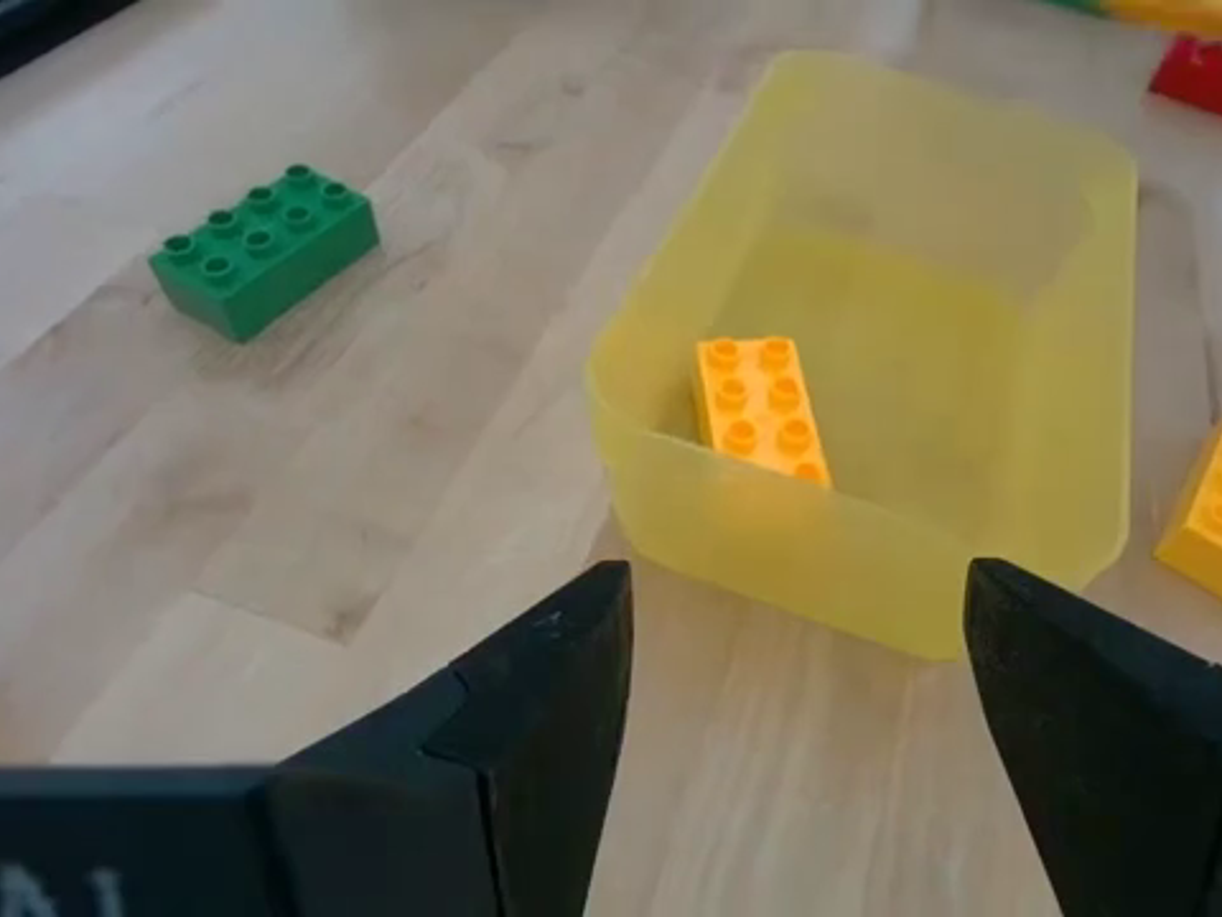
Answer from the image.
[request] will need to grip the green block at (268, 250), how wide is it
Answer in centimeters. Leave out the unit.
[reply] 3.7
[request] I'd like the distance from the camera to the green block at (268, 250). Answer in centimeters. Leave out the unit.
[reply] 25.7
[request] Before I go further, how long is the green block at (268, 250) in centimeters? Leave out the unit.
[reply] 6.6
